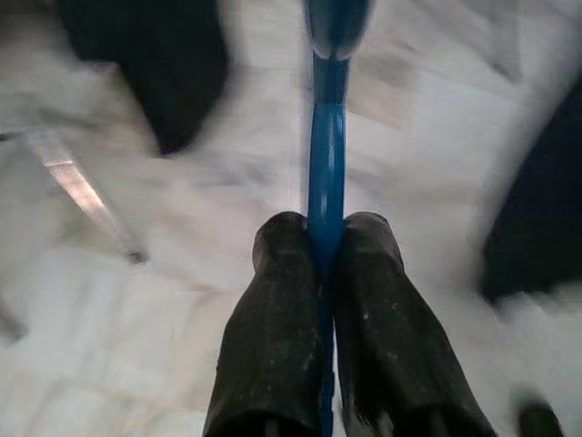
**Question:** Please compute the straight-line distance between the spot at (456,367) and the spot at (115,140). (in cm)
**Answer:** 105.9 centimeters

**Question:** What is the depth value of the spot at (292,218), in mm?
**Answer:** 92 millimeters

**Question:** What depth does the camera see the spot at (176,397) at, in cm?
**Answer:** 73.0 centimeters

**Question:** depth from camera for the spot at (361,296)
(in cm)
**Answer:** 6.6 centimeters

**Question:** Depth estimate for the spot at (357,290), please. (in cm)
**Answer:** 6.8 centimeters

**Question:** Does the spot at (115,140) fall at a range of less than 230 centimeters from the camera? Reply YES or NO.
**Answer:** YES

